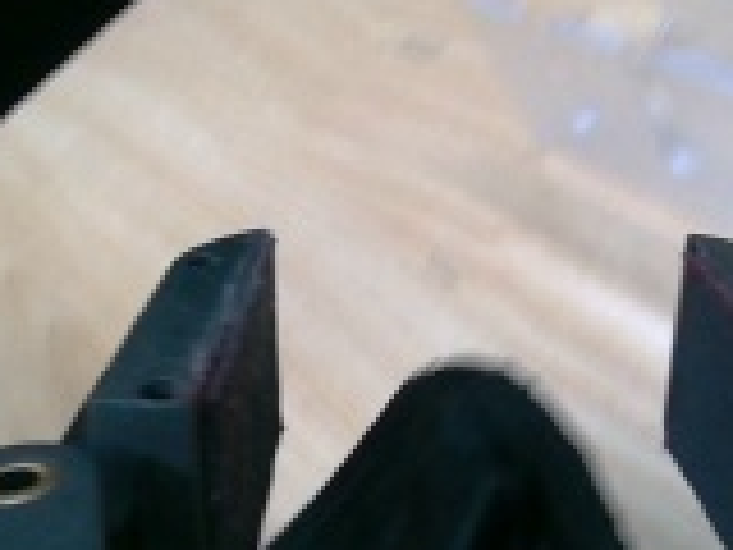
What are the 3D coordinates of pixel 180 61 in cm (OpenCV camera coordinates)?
(-9.1, -10.5, 49.5)

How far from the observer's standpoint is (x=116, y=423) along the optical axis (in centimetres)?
7.6

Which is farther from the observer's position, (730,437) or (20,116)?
(20,116)

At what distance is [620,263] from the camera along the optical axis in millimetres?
286

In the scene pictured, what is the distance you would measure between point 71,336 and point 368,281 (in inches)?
5.29

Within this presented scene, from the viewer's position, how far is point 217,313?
90mm

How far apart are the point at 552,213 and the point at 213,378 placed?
24.3 centimetres

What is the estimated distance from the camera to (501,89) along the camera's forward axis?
362 millimetres

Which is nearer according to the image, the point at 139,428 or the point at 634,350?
the point at 139,428

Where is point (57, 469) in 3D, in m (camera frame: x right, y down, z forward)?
(-0.022, 0.014, 0.073)

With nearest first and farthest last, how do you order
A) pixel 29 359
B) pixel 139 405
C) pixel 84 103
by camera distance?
1. pixel 139 405
2. pixel 29 359
3. pixel 84 103

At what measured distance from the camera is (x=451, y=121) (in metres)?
0.37

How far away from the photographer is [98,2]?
722mm

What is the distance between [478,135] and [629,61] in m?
0.12

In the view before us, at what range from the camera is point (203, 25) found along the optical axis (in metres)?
0.51

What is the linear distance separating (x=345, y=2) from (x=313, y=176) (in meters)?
0.11

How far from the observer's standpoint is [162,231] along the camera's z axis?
1.347ft

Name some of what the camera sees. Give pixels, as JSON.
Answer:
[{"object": "garment", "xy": [483, 511]}]
